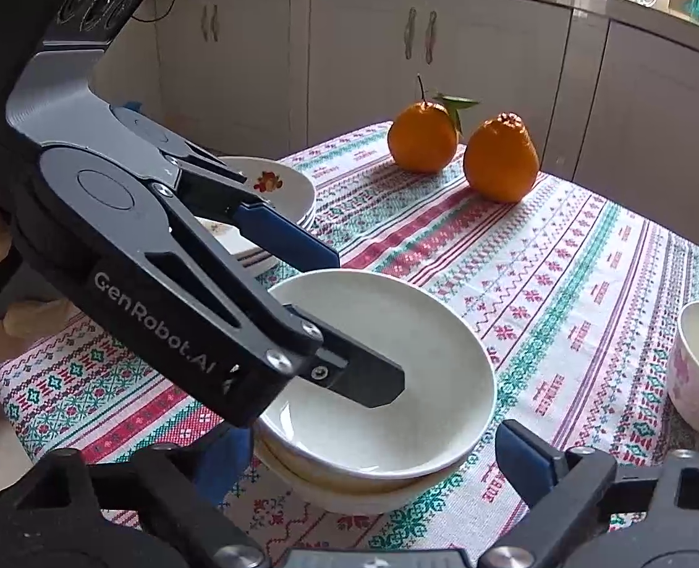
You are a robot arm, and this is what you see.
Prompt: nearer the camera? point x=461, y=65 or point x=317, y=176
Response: Point x=317, y=176

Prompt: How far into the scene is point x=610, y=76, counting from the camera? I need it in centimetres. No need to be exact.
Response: 83 cm

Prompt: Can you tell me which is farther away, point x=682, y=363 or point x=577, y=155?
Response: Point x=577, y=155

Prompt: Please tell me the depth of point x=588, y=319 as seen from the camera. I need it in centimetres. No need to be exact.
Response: 32 cm

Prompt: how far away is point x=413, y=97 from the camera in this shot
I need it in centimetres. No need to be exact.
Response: 116 cm

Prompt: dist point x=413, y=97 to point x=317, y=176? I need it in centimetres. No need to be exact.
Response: 80 cm

